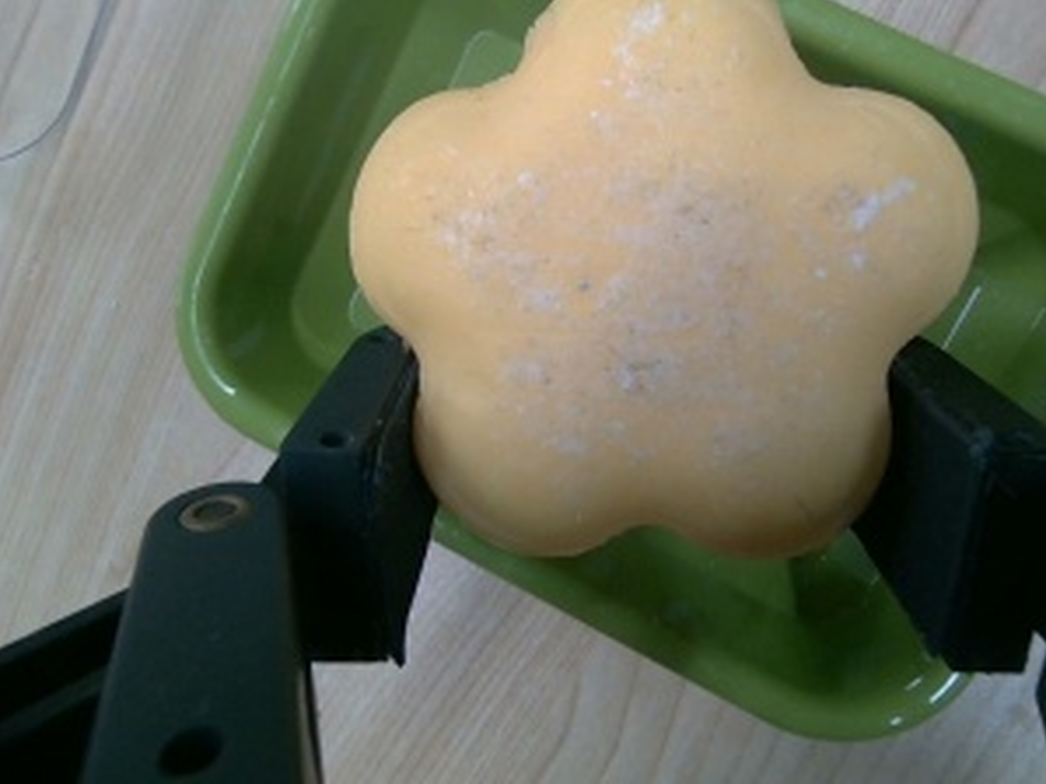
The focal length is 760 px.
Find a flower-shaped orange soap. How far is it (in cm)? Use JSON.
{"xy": [666, 232], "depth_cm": 6.1}
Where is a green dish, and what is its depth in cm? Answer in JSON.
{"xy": [788, 635], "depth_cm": 11.6}
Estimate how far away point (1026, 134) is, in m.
0.097
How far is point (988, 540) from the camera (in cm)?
6.4
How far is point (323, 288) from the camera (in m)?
0.131
